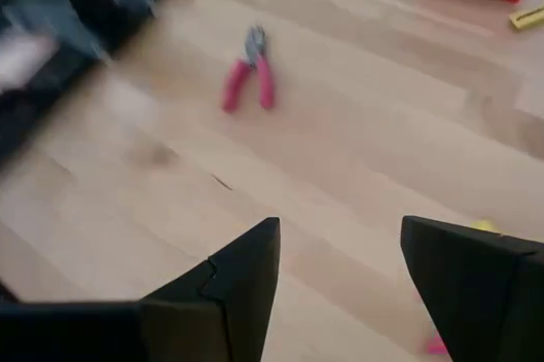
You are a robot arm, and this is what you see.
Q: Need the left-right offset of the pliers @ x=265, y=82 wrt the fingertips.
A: 7.2 cm left.
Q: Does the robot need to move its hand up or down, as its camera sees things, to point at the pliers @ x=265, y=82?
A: Up.
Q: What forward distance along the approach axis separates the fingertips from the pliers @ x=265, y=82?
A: The pliers @ x=265, y=82 are 33.4 cm ahead.
